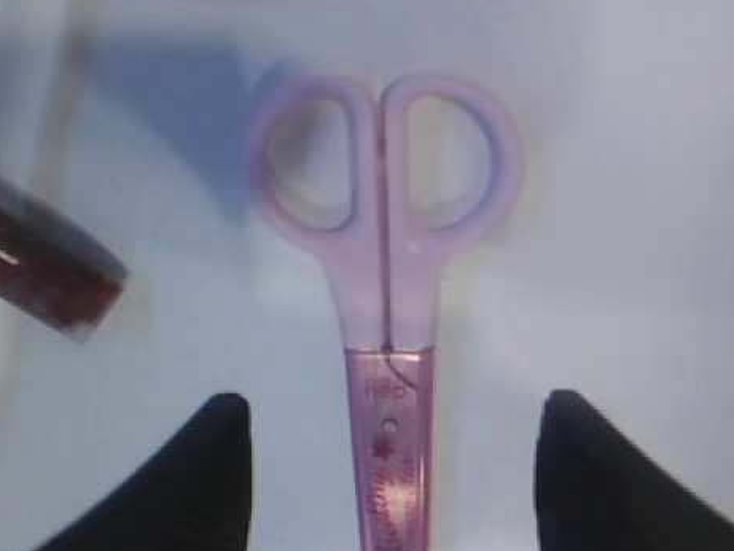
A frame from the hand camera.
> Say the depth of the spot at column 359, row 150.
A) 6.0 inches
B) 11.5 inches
A
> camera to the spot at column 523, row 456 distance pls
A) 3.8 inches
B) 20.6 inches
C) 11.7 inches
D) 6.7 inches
D
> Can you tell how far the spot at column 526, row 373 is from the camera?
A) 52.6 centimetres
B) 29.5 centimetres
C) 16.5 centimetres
C
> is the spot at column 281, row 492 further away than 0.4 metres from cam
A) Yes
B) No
B
